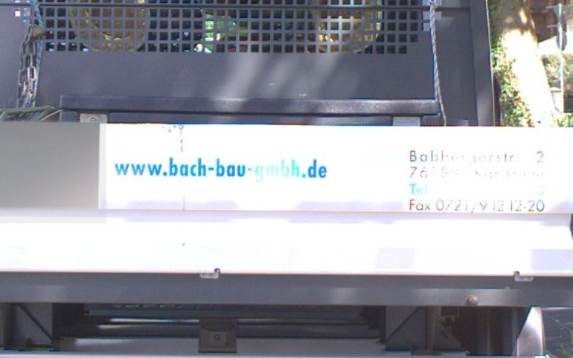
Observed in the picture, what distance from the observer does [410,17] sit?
9250mm

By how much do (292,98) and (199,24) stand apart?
43 centimetres

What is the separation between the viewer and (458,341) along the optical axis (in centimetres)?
846

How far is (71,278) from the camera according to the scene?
6.81m

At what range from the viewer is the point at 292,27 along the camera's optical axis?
9.18 metres

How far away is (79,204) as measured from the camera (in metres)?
6.79

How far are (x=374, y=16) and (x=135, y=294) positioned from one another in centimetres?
266

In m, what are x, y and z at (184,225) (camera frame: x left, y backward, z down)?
(0.27, -6.82, 0.12)

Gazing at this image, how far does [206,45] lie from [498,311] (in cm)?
256

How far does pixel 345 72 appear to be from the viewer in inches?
363

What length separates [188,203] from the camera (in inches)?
269

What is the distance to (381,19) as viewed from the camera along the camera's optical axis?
926cm

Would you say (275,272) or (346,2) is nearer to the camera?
(275,272)

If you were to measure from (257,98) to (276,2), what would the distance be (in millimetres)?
352

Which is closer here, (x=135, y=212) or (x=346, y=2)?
(x=135, y=212)

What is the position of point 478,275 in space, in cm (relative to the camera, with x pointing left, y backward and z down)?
(-51, -680, 25)

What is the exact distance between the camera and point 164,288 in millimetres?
6836

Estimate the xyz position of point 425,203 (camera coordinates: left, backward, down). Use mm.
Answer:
(-371, -6840, 65)

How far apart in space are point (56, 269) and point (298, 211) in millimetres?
664

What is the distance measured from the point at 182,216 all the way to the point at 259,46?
2.45 m

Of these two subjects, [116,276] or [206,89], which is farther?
[206,89]
